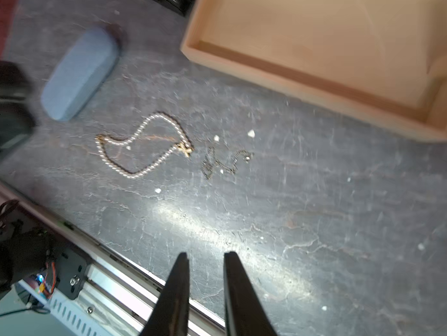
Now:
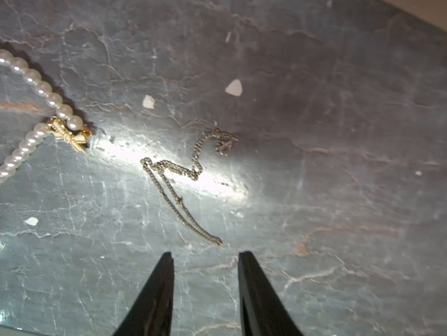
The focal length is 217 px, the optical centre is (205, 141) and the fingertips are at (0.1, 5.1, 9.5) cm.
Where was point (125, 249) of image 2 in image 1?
[196, 211]
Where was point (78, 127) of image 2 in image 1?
[189, 146]
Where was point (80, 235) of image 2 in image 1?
[176, 200]
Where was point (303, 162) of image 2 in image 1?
[284, 169]
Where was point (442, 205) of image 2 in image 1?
[370, 201]
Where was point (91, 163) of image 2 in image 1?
[189, 163]
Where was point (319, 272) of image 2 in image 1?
[303, 243]
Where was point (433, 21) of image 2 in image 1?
[331, 109]
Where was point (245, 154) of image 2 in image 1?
[256, 163]
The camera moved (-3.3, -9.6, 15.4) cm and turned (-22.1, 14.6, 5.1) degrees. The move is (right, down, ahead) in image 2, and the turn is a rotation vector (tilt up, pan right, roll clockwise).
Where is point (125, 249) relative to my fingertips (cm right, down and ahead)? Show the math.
In image 1: (196, 211)
Lens distortion: small
Corrected for the turn = (196, 211) rotated by (22.1, -14.6, -5.1) degrees = (143, 129)
Disparity in y = 129 - 249 = -120 px
Pixels from centre = 129 - 141 = -12 px
Depth = (focal length × move down - pixels from centre × move ahead) / disparity = (217 × (-9.6) - (-12) × 15.4) / (-120) = (-2083.2 - (-184.8)) / (-120) = -1898.4 / (-120) = 15.8 cm
Right of the camera ≈ -5.8 cm
Down from the camera ≈ 7.3 cm
Offset = (right, down, depth) - fingertips = (-5.8, 7.3, 15.8) - (0.1, 5.1, 9.5) = (-5.9, 2.2, 6.3) cm
Is that point where the fingertips would close? no
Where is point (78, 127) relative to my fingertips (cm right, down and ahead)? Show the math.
In image 1: (189, 146)
Lens distortion: small
Corrected for the turn = (189, 146) rotated by (22.1, -14.6, -5.1) degrees = (124, 60)
Disparity in y = 60 - 127 = -67 px
Pixels from centre = 60 - 141 = -81 px
Depth = (focal length × move down - pixels from centre × move ahead) / disparity = (217 × (-9.6) - (-81) × 15.4) / (-67) = (-2083.2 - (-1247.4)) / (-67) = -835.8 / (-67) = 12.5 cm
Right of the camera = (x - centre x) × depth / focal length = (78 - 205) × 12.5 / 217 = -7.3 cm
Down from the camera = (y - centre y) × depth / focal length = (127 - 141) × 12.5 / 217 = -0.8 cm
Offset = (right, down, depth) - fingertips = (-7.3, -0.8, 12.5) - (0.1, 5.1, 9.5) = (-7.4, -5.9, 3.0) cm
Is that point where the fingertips would close? no
